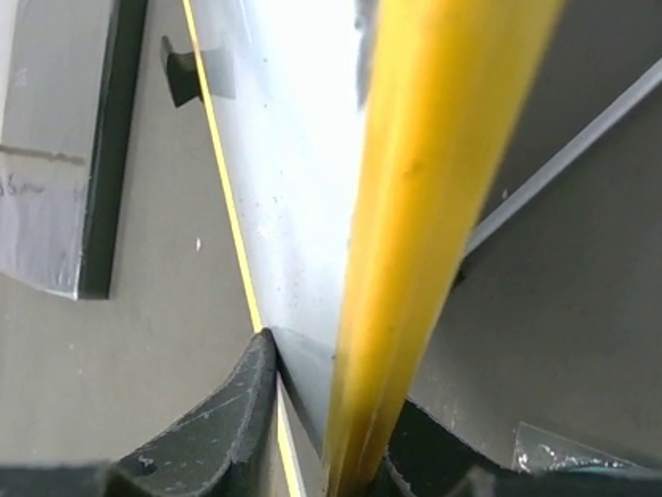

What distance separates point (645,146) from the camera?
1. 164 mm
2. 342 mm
1
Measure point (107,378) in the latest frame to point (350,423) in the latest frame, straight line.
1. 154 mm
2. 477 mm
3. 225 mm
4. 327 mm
4
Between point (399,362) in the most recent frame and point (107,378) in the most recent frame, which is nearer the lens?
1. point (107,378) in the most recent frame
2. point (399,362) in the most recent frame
2
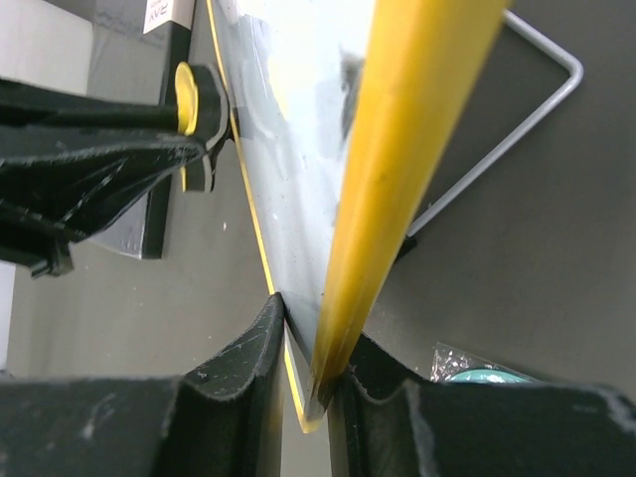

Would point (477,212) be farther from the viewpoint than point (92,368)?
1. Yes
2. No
2
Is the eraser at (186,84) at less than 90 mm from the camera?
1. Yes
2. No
2
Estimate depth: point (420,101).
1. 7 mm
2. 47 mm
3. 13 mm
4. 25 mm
2
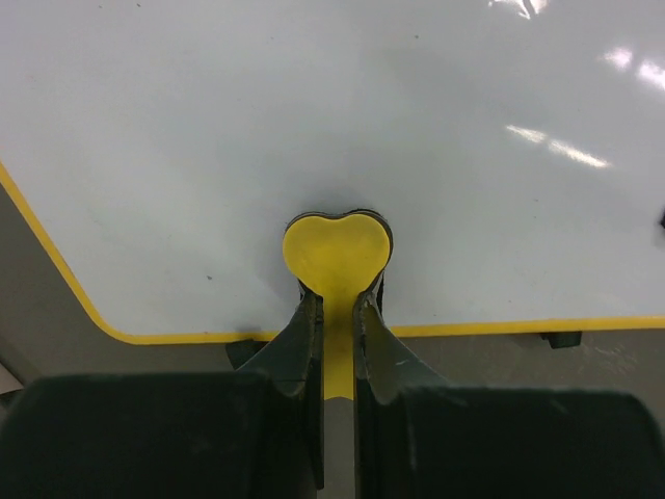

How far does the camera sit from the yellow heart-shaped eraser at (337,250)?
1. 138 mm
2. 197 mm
1
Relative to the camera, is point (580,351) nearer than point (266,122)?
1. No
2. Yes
1
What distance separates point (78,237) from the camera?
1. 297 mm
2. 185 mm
2
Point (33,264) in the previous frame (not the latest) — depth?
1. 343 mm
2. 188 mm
2
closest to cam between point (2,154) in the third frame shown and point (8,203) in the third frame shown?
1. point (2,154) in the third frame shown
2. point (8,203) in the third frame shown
1
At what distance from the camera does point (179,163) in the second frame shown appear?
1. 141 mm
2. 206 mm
2
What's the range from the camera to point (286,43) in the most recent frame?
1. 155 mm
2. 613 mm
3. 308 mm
1
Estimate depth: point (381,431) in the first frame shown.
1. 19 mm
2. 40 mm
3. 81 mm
3
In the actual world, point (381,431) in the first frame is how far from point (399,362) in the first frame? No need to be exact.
13 mm
